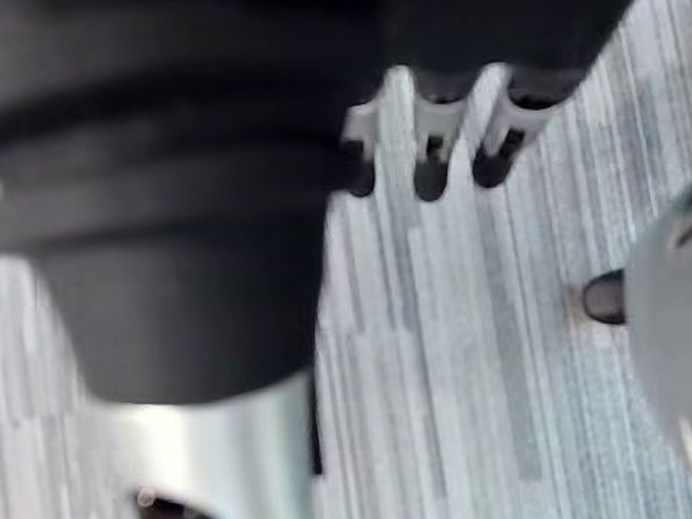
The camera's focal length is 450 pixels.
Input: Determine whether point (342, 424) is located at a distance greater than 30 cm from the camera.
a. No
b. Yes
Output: b. Yes
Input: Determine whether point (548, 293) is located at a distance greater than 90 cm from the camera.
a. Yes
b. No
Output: b. No
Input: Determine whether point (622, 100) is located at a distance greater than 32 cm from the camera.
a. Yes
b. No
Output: a. Yes
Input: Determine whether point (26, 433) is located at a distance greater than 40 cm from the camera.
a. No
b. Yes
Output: b. Yes
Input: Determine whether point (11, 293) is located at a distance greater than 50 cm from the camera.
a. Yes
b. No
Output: a. Yes
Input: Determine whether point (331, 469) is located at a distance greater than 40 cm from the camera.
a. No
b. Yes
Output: b. Yes
